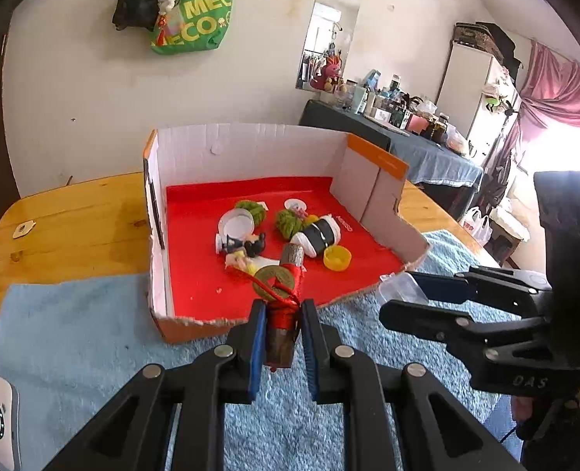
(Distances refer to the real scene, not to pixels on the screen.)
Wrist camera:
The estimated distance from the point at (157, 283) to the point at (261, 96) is one hundred twenty-seven centimetres.
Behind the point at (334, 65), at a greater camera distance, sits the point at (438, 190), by twenty-eight centimetres.
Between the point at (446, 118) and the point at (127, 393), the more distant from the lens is the point at (446, 118).
